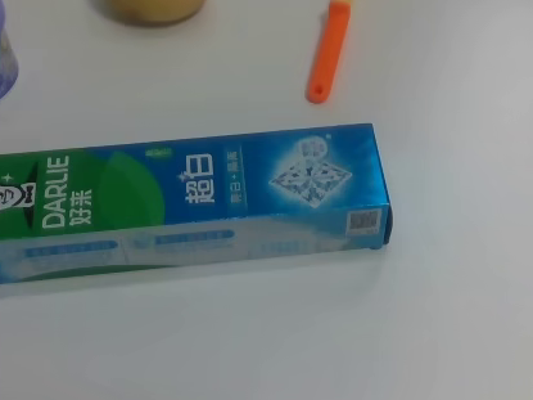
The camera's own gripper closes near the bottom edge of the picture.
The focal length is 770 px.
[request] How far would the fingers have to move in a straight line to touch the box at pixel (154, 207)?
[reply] 11.3 inches.
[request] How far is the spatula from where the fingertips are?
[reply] 17.5 inches.
